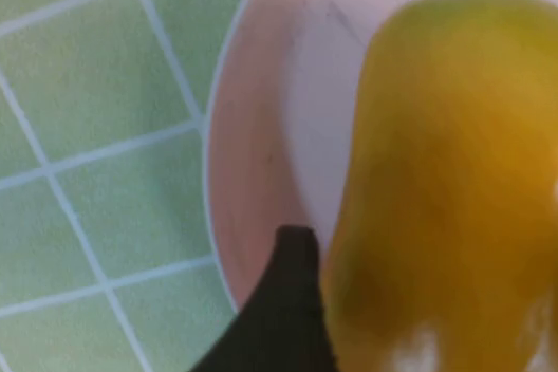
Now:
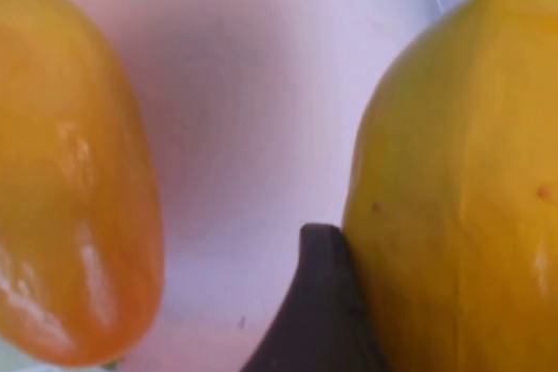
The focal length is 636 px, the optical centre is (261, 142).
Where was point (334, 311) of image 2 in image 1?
on the gripper
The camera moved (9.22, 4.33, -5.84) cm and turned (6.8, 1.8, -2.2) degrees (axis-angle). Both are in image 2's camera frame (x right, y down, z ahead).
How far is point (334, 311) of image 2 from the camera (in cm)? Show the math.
Match in image 1: it moves with the camera, so can't triangulate
Depth ≈ 8.0 cm
